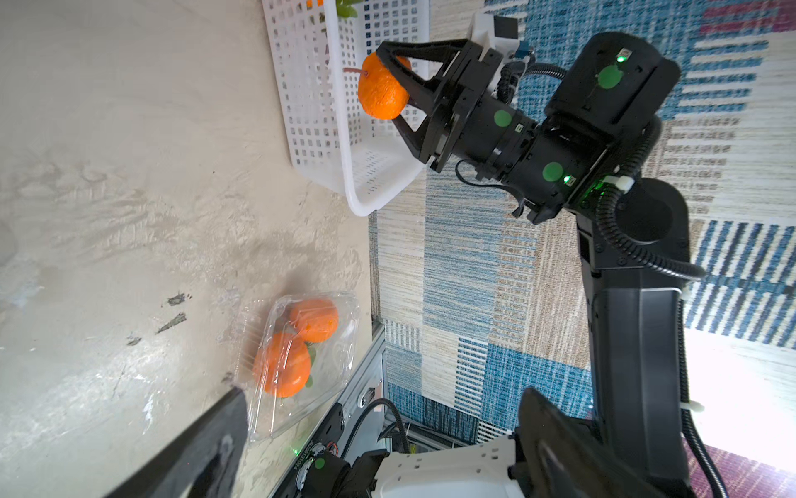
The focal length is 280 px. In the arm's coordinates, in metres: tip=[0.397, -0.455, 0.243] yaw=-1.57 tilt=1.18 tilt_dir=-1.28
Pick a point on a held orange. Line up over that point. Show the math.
Held orange: at (382, 92)
Spot straight below the gripper: (72, 296)
Error right in the picture ~ 0.200 m
Error up in the picture ~ 0.151 m
Picture right, in the arm's axes = (cos(yaw), sin(yaw)) = (cos(-1.57), sin(-1.57)) = (0.001, -1.000)
Picture up, in the arm's axes = (-sin(yaw), cos(yaw)) = (1.000, 0.001)
Move = error right * picture right + error up * picture up = 0.200 * (0.001, -1.000) + 0.151 * (1.000, 0.001) = (0.151, -0.200) m
Goal = tip + move = (0.397, -0.455) + (0.151, -0.200) = (0.548, -0.655) m
Length of the move = sqrt(0.151**2 + (-0.200)**2) = 0.251 m
Lined up already (within 0.02 m)? 0.251 >= 0.02, so no
